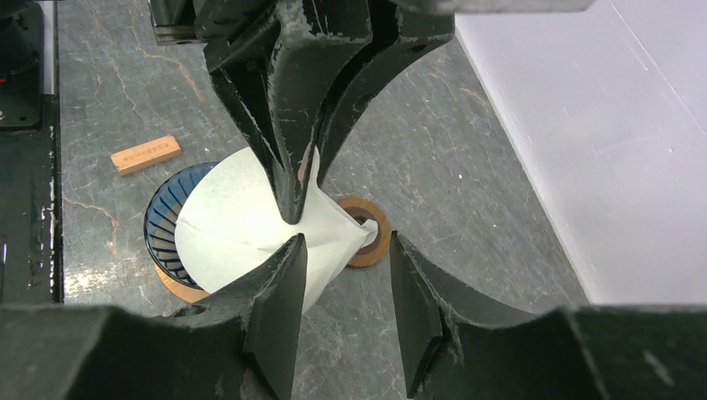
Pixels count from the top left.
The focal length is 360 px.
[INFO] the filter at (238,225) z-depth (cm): 19.0
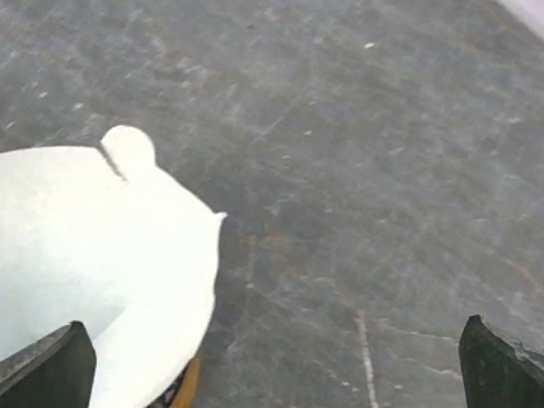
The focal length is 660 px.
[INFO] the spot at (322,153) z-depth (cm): 48.3
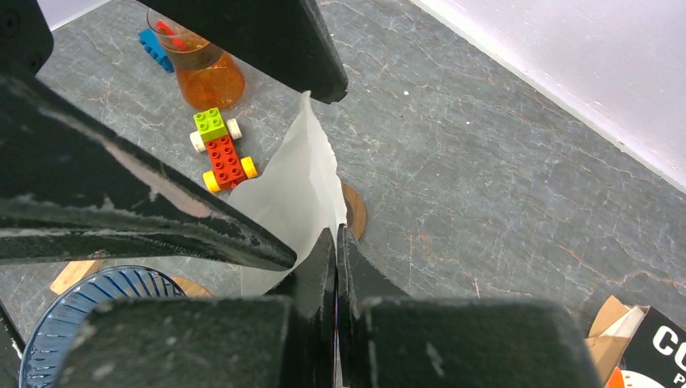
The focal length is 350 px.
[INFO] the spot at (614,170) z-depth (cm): 46.8
